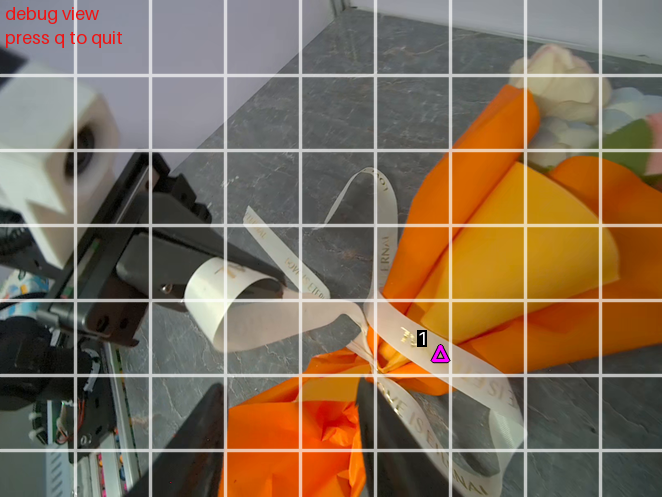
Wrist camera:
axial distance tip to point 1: 0.081 m
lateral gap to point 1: 0.108 m to the right
